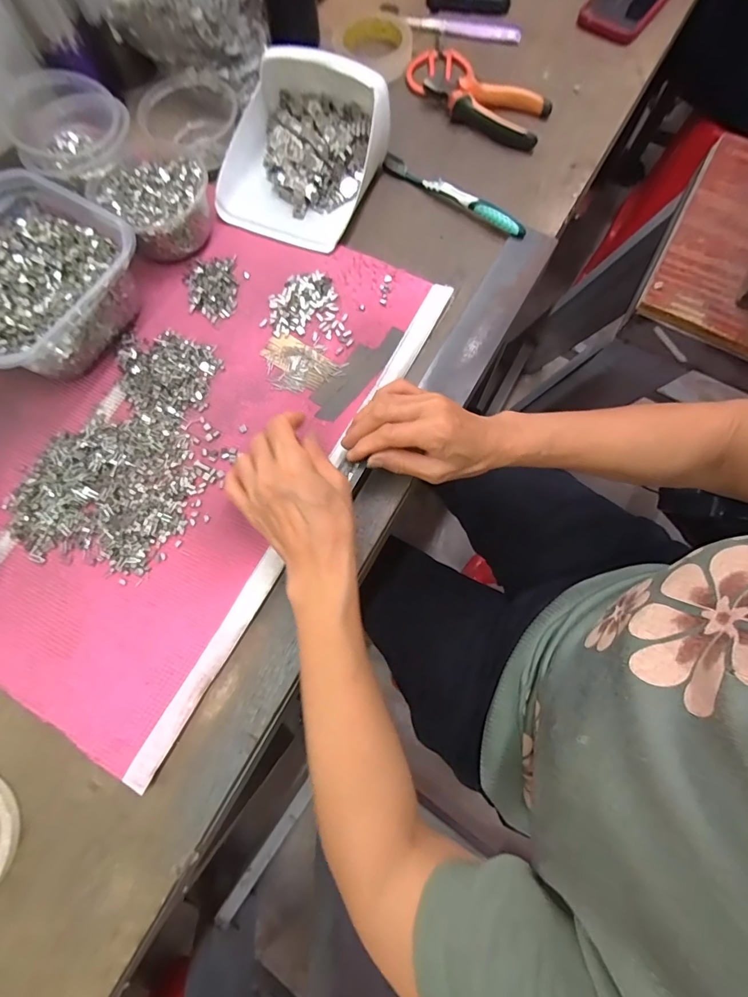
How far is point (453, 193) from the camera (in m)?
0.479
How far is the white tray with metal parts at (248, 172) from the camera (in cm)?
45.5
